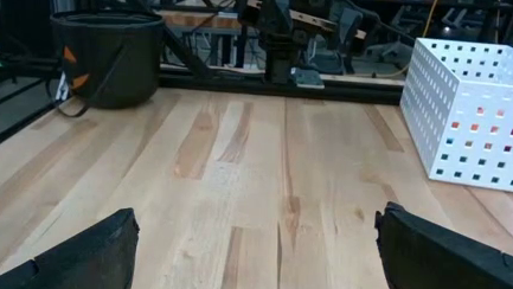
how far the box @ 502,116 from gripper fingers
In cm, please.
42.0 cm.

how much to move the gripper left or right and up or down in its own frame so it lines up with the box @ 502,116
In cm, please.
28.4 cm to the right, 4.1 cm down.

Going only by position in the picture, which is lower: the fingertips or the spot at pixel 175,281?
The spot at pixel 175,281.

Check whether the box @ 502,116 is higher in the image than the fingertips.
Yes.

